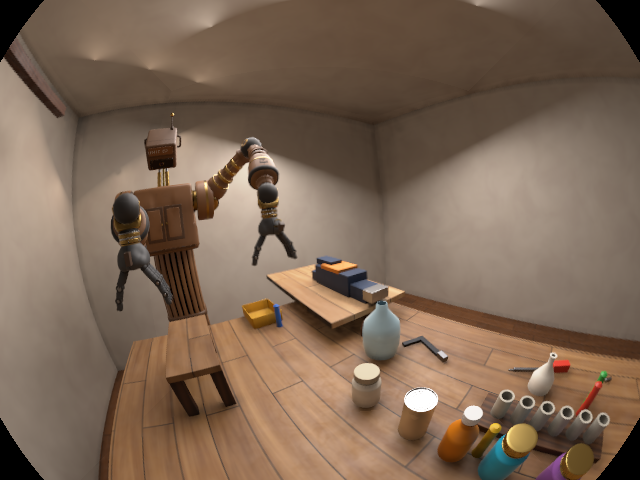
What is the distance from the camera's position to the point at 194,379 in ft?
1.569

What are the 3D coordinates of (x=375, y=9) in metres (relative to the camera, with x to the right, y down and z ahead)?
(0.309, -1.283, 0.714)

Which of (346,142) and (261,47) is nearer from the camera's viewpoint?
(261,47)

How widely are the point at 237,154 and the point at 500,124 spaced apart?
7.534ft

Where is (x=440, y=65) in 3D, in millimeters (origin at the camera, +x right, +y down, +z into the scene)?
(977, -1414, 1199)

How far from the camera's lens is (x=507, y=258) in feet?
5.309

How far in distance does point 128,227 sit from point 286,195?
179.3 cm

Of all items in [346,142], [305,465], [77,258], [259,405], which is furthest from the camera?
[346,142]

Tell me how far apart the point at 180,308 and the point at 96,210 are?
1.207m

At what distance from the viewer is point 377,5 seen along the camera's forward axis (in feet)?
2.226

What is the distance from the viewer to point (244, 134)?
182.4 cm

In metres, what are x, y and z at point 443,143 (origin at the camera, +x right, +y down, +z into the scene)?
(1.360, -1.063, 2.005)

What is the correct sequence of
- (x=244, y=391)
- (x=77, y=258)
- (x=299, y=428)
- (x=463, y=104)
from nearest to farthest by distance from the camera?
(x=299, y=428), (x=244, y=391), (x=77, y=258), (x=463, y=104)

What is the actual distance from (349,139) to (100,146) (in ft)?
8.836

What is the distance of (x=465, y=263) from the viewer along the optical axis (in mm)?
2036

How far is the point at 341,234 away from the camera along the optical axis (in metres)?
2.547

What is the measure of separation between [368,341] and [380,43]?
5.623 ft

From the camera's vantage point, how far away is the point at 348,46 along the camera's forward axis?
109.3cm

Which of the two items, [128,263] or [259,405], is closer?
[128,263]

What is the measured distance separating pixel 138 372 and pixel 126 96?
6.347 feet

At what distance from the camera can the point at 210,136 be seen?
164.8 cm

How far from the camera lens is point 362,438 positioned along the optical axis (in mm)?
303

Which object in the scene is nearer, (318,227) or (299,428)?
(299,428)
